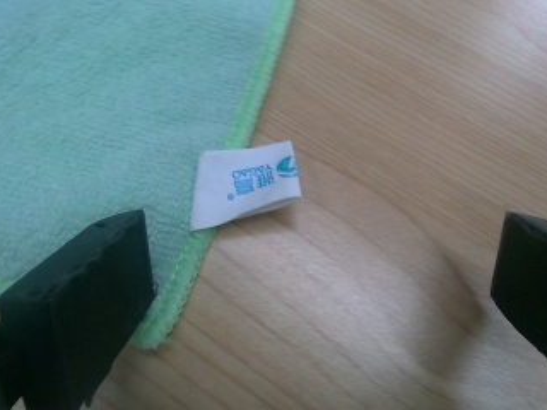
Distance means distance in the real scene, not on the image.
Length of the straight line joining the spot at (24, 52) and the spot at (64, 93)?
2.4 cm
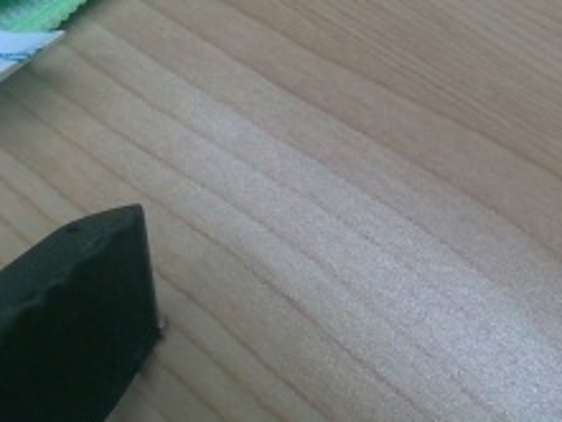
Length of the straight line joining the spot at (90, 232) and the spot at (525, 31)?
9.9 cm
